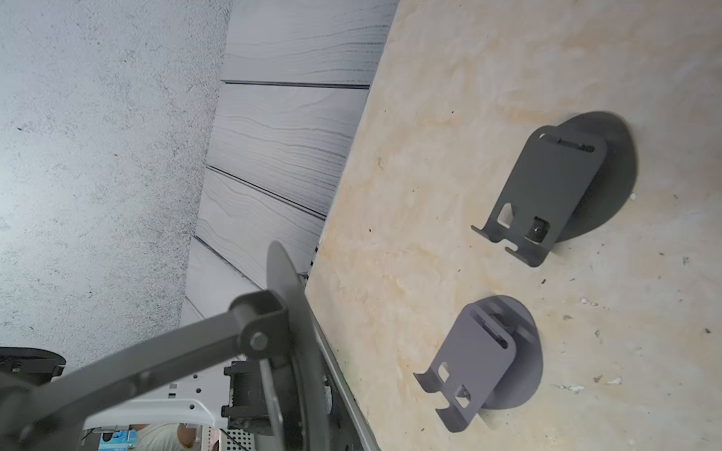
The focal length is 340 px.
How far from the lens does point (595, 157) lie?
0.232 meters

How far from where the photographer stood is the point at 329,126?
2.064ft

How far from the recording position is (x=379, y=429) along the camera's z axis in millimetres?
365

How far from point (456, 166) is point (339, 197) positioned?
0.250 metres

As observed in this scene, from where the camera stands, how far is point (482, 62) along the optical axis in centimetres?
35.9

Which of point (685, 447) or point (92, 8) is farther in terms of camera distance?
point (92, 8)

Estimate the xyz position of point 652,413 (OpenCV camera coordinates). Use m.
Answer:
(0.152, 0.093, 0.189)

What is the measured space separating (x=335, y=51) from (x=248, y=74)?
0.145 metres

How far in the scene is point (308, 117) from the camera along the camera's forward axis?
0.612 metres

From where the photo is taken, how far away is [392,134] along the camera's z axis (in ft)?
1.544

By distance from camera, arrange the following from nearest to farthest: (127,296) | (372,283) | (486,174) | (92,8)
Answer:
(486,174)
(372,283)
(92,8)
(127,296)

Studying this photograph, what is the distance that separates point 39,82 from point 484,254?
0.617 metres

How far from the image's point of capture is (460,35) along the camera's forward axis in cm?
39.5

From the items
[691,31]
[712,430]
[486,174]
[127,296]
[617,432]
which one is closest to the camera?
[712,430]

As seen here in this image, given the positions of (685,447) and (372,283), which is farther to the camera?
(372,283)

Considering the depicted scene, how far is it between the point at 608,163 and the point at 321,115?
0.461m

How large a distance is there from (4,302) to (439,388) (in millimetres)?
718

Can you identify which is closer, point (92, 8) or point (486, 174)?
point (486, 174)

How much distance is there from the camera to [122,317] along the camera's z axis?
600mm

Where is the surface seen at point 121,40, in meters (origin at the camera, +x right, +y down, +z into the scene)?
(-0.343, -0.244, 0.488)

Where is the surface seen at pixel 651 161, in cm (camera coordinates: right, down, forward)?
(16.4, -3.2, 22.3)

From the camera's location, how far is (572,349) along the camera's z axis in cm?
22.9

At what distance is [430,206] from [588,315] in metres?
0.179
